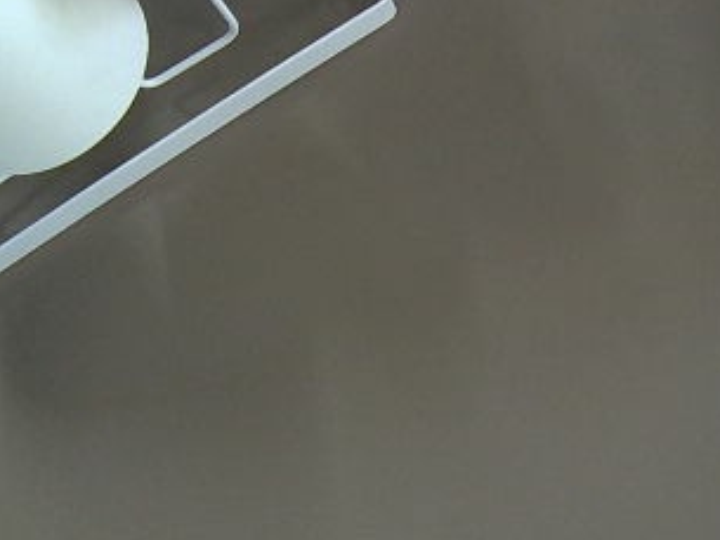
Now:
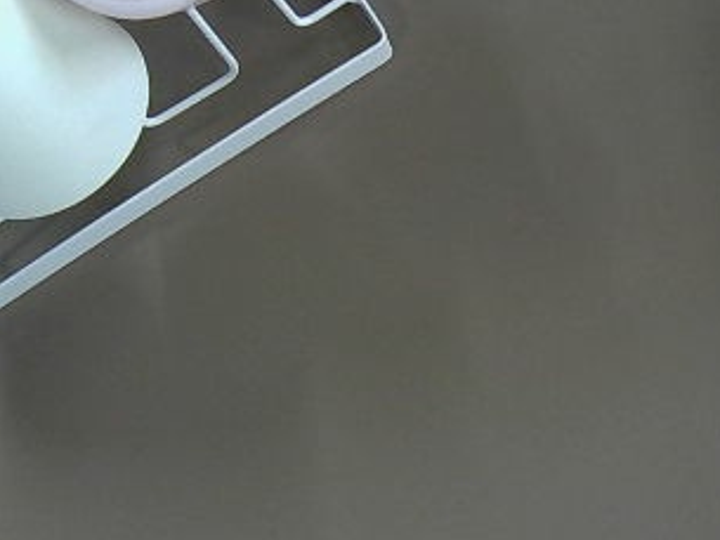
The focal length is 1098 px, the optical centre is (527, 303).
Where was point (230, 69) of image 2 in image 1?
[229, 29]
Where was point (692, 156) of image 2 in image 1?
[704, 114]
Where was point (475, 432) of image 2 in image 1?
[484, 397]
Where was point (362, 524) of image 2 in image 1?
[369, 491]
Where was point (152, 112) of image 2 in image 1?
[149, 72]
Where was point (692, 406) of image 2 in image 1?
[706, 368]
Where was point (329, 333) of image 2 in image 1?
[333, 297]
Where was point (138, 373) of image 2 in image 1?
[138, 340]
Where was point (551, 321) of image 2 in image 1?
[560, 283]
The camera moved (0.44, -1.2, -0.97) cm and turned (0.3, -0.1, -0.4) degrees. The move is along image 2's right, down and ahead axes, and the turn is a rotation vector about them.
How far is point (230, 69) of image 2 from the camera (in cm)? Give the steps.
Match in image 1: (229, 29)
Lens distortion: small
Corrected for the turn = (229, 29) rotated by (-0.3, 0.1, 0.4) degrees = (233, 33)
Parallax in y = 33 − 69 = -36 px
Pixels from centre = 33 − 303 = -270 px
Depth = (focal length × move down − pixels from centre × move ahead) ÷ parallax = (1098 × (-1.2) − (-270) × (-0.97)) ÷ (-36) = (-1317.6 − 261.9) ÷ (-36) = -1579.5 ÷ (-36) = 43.9 cm
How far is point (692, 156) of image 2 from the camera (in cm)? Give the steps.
Match in image 1: (704, 114)
Lens distortion: small
Corrected for the turn = (704, 114) rotated by (-0.3, 0.1, 0.4) degrees = (707, 121)
Parallax in y = 121 − 156 = -35 px
Pixels from centre = 121 − 303 = -182 px
Depth = (focal length × move down − pixels from centre × move ahead) ÷ parallax = (1098 × (-1.2) − (-182) × (-0.97)) ÷ (-35) = (-1317.6 − 176.54) ÷ (-35) = -1494.14 ÷ (-35) = 42.7 cm
